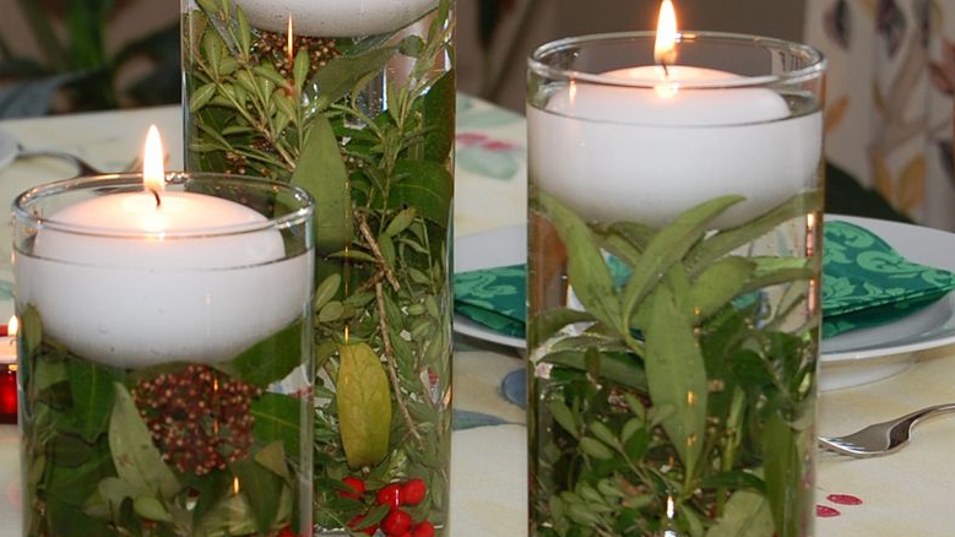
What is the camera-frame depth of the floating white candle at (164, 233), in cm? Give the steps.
Opposite edges: (15, 248), (312, 246)
Real span across the view: about 8.6 cm
Apparent span = sqrt((312 - 15)^2 + (248 - 246)^2) = 297 px
Focal length: about 4330 px
Depth = focal length * real span / apparent span = 4330 * 8.6 / 297 = 125.4 cm
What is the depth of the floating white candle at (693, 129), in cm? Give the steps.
Opposite edges: (526, 129), (824, 129)
Real span across the view: about 8.7 cm
Apparent span = 824 - 526 = 298 px
Depth = focal length * real span / apparent span = 4330 * 8.7 / 298 = 126.4 cm
